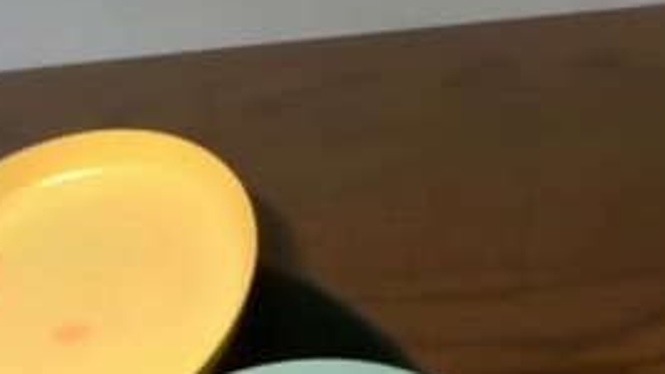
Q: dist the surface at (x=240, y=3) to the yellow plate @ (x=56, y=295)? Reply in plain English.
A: Between the surface at (x=240, y=3) and the yellow plate @ (x=56, y=295), the distance is 0.311 m.
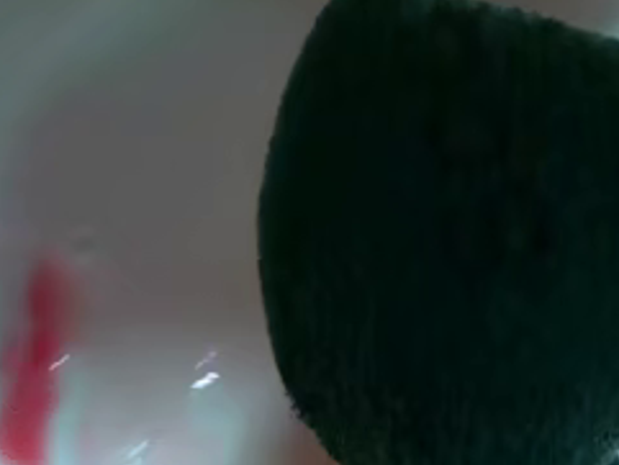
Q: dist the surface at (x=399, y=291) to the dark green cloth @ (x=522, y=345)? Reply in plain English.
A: Between the surface at (x=399, y=291) and the dark green cloth @ (x=522, y=345), the distance is 0.013 m.
